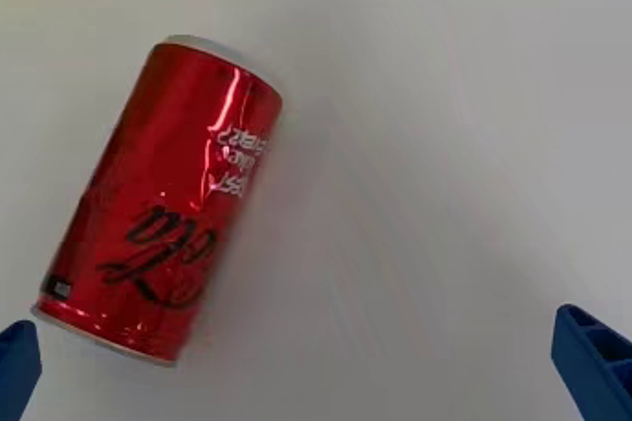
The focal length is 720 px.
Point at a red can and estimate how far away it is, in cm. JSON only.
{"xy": [149, 231], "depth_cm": 22.6}
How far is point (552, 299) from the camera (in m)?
0.24
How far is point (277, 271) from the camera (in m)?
0.26
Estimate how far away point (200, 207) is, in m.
0.23
